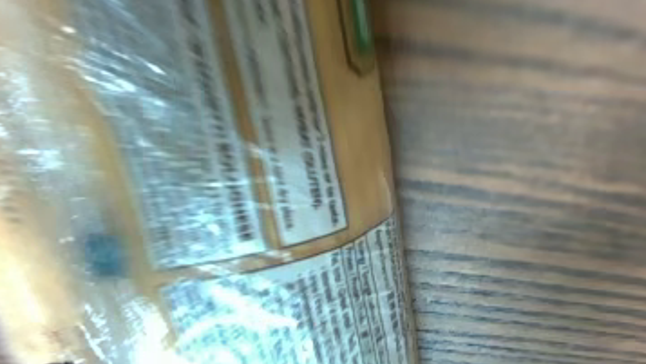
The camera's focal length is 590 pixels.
Straight-line distance, pixel (632,346) to pixel (531,297)? (in centimetres) 2.9 cm
Pixel (438,354) or pixel (549,122), which one's closer? pixel (549,122)
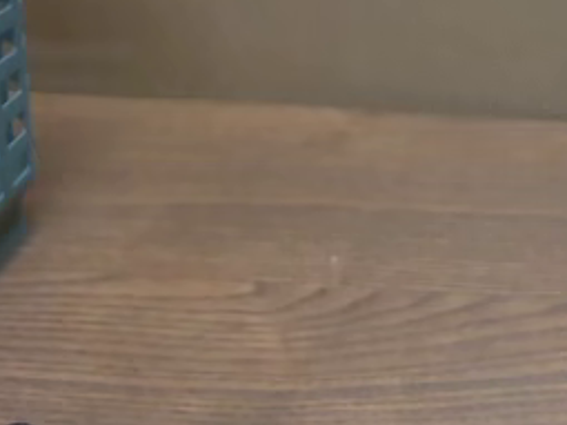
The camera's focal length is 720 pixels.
Straight-line distance, pixel (134,45) to pixel (241,348)? (in centimetres) 37.5 cm
Pixel (134,45) or pixel (241,348), which one's closer? pixel (241,348)
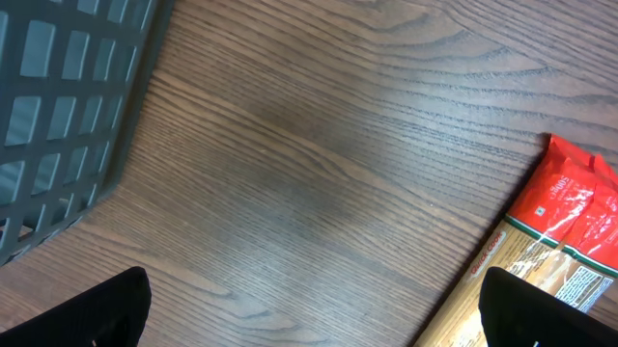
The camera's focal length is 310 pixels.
Straight-line distance, pixel (128,289) to pixel (468,144)? (in centimetres) 24.1 cm
